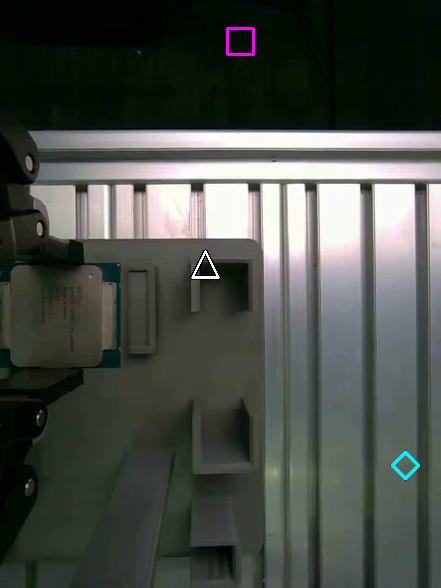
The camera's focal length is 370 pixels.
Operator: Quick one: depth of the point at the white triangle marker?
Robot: 21.0 centimeters
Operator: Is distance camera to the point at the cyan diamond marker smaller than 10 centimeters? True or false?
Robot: false
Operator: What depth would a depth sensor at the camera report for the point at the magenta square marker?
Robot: 107.0 centimeters
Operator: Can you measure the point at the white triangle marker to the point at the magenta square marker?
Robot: 112.9 centimeters
